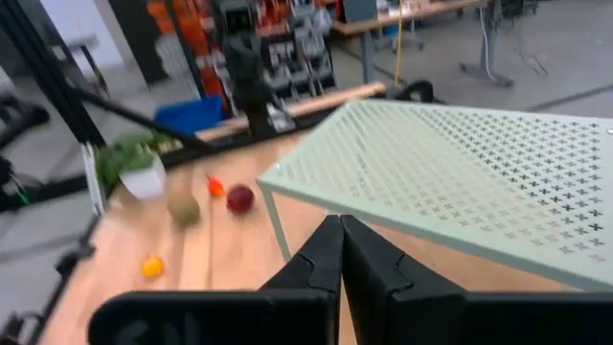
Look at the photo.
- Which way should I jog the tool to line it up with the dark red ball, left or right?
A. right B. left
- B
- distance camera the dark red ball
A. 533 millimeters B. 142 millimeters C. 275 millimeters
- A
